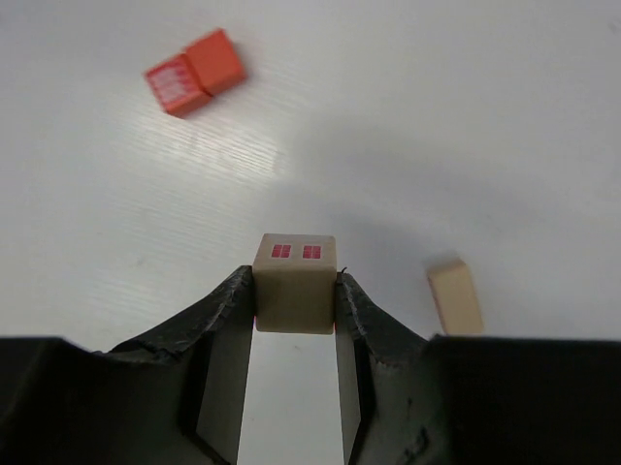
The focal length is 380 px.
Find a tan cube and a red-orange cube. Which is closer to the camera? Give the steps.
Tan cube: pixel (294, 266), depth ≈ 13.5 cm
Red-orange cube: pixel (173, 81), depth ≈ 24.7 cm
Comparison: 13.5 < 24.7
Closer to the camera: tan cube
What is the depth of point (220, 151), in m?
0.28
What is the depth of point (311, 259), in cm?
14.0
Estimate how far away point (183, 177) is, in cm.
28.7
